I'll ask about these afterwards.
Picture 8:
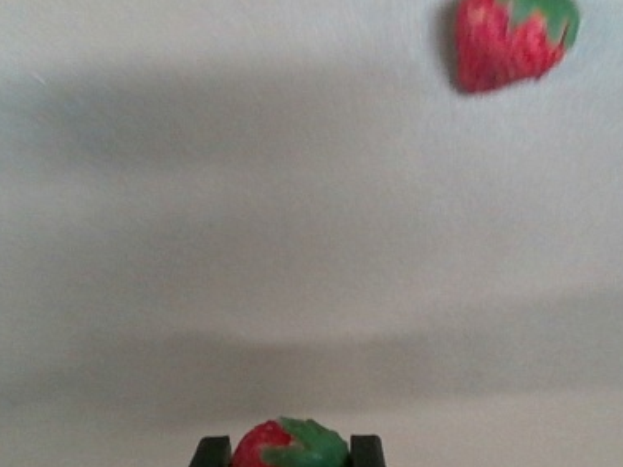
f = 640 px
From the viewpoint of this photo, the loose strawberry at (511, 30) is 164 millimeters away.
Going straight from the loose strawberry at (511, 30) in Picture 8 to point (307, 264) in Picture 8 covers 93 millimeters.
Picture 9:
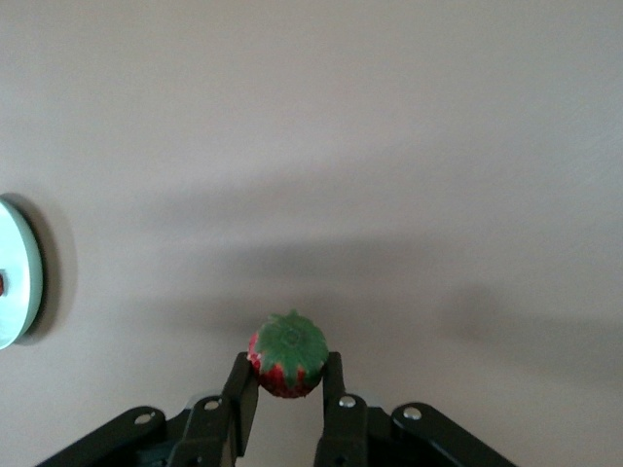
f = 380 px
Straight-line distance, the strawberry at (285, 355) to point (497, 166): 187 millimeters.
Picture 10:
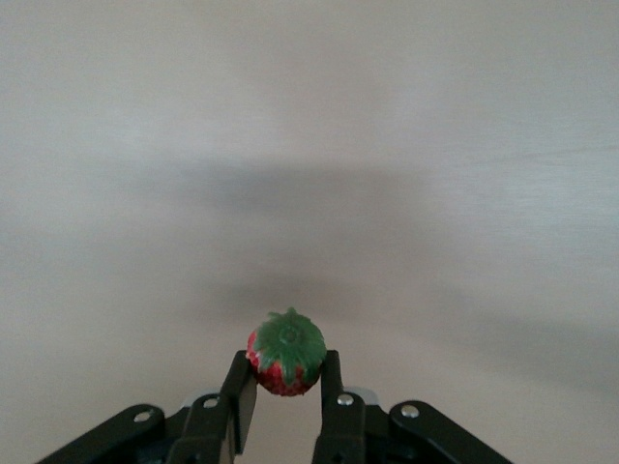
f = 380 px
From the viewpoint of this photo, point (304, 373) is 142 millimeters away.
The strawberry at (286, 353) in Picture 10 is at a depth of 143 millimeters.
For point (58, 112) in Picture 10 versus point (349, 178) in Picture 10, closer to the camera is point (349, 178) in Picture 10.
